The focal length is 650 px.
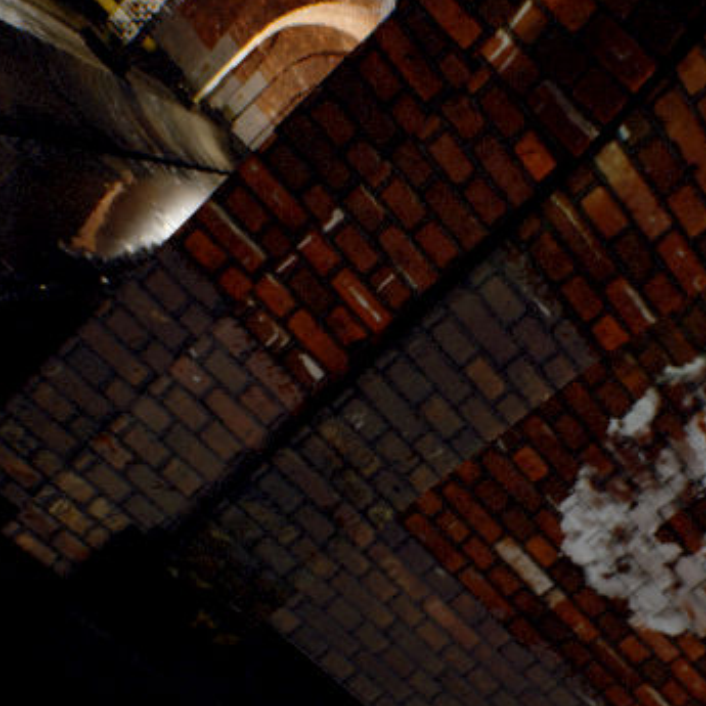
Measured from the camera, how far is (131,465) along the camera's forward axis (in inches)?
86.7

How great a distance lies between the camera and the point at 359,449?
6.82 feet

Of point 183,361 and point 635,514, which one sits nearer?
point 183,361

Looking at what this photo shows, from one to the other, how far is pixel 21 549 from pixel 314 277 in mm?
1369

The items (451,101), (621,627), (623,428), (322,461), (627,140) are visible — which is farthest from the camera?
(621,627)

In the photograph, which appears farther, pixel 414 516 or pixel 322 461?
pixel 414 516

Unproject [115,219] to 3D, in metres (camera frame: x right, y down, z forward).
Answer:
(-2.61, -1.41, 7.87)

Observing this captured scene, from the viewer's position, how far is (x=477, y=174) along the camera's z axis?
199 centimetres

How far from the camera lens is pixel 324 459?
209cm

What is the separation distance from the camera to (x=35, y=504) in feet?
7.34

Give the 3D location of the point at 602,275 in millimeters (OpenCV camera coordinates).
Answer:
(737, -220, 1921)

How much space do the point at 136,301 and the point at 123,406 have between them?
365mm

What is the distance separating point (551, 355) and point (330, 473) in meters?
0.79

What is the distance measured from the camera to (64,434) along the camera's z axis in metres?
2.35

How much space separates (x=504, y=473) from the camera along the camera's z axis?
2.29 metres

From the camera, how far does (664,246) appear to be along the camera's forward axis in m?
1.89

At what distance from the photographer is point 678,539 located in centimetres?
233

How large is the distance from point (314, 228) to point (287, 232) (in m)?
0.09

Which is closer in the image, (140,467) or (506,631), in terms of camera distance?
(140,467)

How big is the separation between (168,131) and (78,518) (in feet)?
42.4

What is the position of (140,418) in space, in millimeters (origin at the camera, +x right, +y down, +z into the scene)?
(-679, 224, 2168)

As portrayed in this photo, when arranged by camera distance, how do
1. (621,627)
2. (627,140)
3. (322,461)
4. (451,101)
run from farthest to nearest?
1. (621,627)
2. (322,461)
3. (451,101)
4. (627,140)

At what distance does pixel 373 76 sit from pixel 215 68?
1567cm
